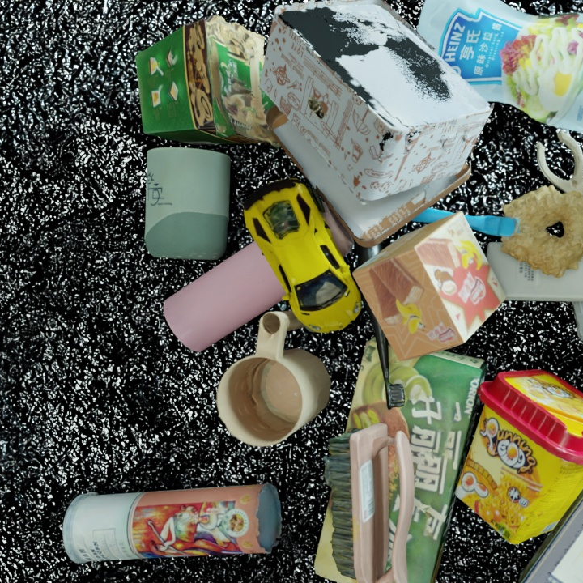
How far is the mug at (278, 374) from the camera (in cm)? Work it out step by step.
Edges: (227, 428), (320, 360)
True span across the view ≈ 11.3 cm
Apparent span = √((320 − 227)² + (428 − 360)²) = 115 px
Focal length ≈ 740 px
Depth = focal length × true span / apparent span = 740 × 11.3 / 115 = 72.7 cm
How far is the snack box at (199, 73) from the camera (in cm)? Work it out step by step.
Edges: (139, 100), (270, 101)
True span across the view ≈ 13.1 cm
Apparent span = √((270 − 139)² + (101 − 100)²) = 131 px
Depth = focal length × true span / apparent span = 740 × 13.1 / 131 = 74.0 cm
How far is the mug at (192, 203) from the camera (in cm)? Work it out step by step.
Edges: (187, 147), (187, 259)
True span across the view ≈ 11.5 cm
Apparent span = 259 − 147 = 112 px
Depth = focal length × true span / apparent span = 740 × 11.5 / 112 = 76.0 cm
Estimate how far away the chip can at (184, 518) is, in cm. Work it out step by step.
Edges: (62, 529), (281, 517)
True span across the view ≈ 22.8 cm
Apparent span = √((281 − 62)² + (529 − 517)²) = 219 px
Depth = focal length × true span / apparent span = 740 × 22.8 / 219 = 77.0 cm
